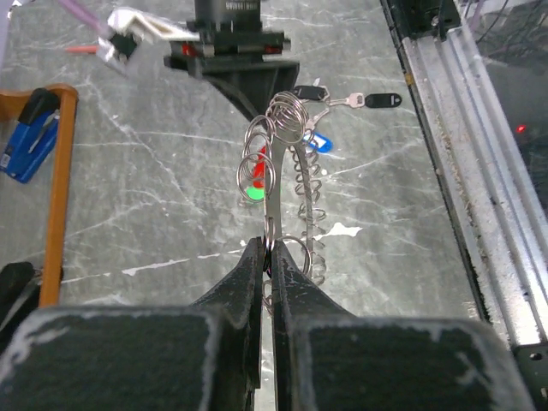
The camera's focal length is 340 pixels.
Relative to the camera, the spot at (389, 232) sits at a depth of 0.406 m.
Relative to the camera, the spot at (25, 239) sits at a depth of 0.514 m.
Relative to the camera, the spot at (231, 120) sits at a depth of 0.501 m.
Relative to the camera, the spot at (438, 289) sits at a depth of 0.376 m.
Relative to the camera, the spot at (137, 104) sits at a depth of 0.549 m.
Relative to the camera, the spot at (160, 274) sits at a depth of 0.451 m.
